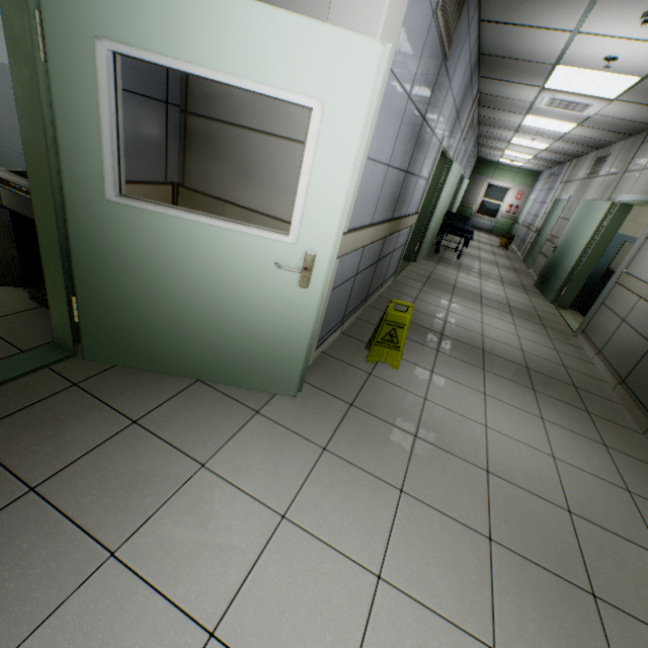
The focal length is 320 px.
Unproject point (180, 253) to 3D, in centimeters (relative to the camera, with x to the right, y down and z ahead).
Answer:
(-81, -40, 183)

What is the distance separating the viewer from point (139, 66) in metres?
1.86

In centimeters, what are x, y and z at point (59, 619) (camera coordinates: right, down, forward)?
(-90, 100, 110)

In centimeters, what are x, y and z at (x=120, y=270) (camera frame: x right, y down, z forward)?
(-117, -31, 187)

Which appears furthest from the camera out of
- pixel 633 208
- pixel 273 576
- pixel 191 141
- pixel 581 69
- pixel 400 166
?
pixel 633 208

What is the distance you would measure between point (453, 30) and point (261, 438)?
3721mm

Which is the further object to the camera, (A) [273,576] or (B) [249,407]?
(B) [249,407]

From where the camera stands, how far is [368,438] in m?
2.17

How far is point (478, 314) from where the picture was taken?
5027mm

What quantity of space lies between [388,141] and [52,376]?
2.79 metres

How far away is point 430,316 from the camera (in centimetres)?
446

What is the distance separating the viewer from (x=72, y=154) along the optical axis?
1597 millimetres

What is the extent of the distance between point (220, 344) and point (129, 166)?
1.25 meters

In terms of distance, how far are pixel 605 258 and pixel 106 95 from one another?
316 inches

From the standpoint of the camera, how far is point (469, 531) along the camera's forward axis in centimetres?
175

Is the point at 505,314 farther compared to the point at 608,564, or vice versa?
the point at 505,314

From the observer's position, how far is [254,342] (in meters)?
2.10

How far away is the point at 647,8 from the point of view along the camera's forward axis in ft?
9.05

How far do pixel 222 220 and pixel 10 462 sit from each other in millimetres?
1528

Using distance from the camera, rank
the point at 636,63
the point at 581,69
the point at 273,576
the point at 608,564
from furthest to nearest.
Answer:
1. the point at 581,69
2. the point at 636,63
3. the point at 608,564
4. the point at 273,576

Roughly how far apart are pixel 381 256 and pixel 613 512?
9.73 feet

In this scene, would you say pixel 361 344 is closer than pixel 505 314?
Yes

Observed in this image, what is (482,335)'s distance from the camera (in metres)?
4.29
